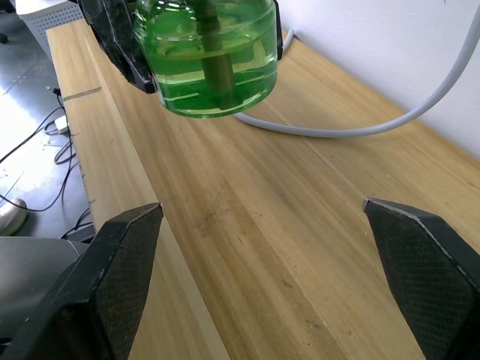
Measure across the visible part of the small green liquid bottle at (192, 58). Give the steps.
Real size: about 4.6 cm
Endpoints: (146, 58), (277, 58)
Apparent size = 277 - 146 = 131 px
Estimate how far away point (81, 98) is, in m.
0.322
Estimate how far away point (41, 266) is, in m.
0.287
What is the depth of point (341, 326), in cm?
16.5
